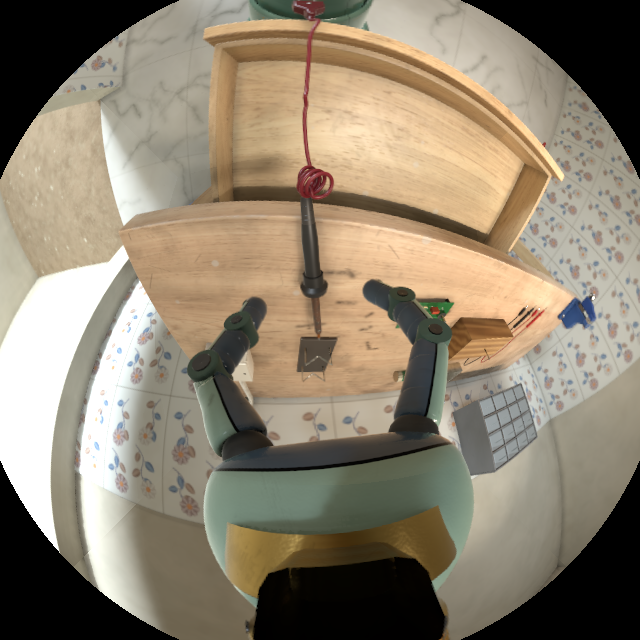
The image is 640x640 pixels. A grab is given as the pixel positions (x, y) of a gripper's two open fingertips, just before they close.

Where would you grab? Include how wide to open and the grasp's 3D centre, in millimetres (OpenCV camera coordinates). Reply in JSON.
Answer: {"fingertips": [[292, 88], [319, 88]], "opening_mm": 27, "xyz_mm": [-14, -227, 115]}

